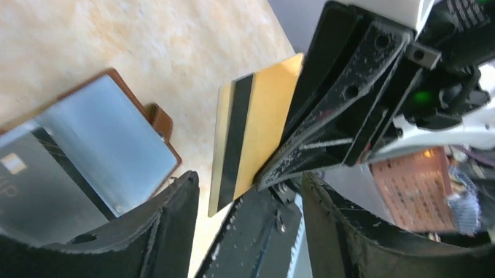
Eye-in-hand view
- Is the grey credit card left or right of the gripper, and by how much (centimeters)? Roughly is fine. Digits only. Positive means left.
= 13
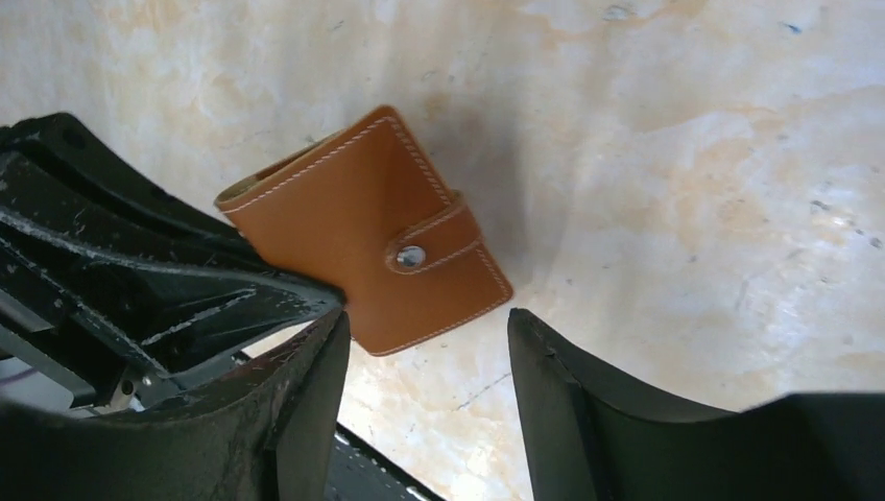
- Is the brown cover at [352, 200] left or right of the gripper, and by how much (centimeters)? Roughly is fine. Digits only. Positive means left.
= 3
